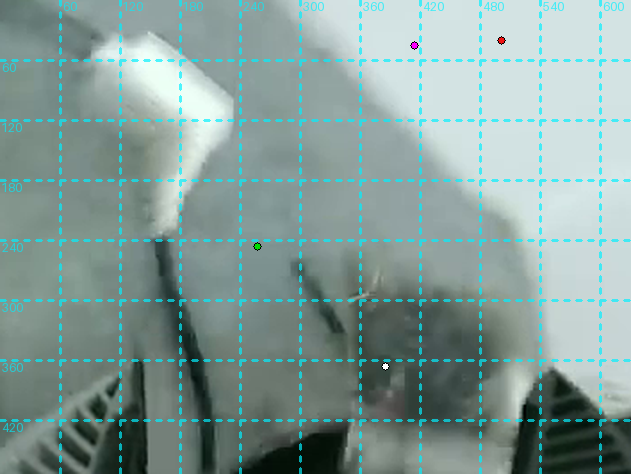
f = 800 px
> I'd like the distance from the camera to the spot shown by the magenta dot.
58.0 centimetres
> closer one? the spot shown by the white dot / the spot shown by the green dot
The spot shown by the white dot
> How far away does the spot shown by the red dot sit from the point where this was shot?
59.1 centimetres
